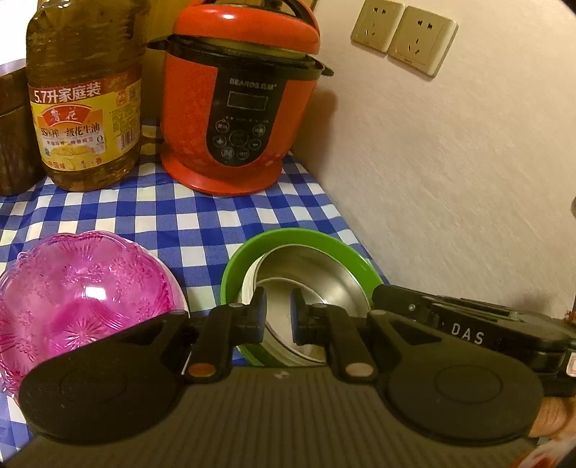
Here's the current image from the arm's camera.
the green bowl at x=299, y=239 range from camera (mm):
255
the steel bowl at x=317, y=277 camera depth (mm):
240
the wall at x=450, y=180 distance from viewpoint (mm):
261
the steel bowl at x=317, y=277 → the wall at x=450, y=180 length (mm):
192
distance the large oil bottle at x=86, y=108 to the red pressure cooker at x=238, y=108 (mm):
181
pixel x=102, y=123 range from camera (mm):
252
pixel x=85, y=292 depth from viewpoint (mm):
204
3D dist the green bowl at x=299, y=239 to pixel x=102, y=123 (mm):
268
